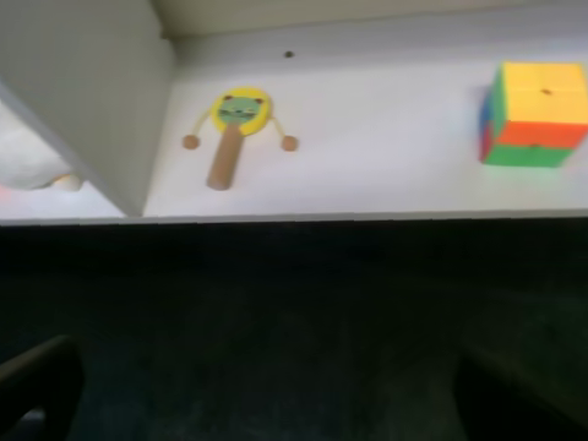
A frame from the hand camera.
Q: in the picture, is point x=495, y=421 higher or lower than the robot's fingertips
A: In the picture, point x=495, y=421 appears lower than the robot's fingertips.
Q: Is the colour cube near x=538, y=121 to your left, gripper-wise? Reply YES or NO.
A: NO
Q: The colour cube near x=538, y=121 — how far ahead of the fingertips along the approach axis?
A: About 7.1 in, forward only.
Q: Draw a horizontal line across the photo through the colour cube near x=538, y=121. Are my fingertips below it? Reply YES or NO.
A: YES.
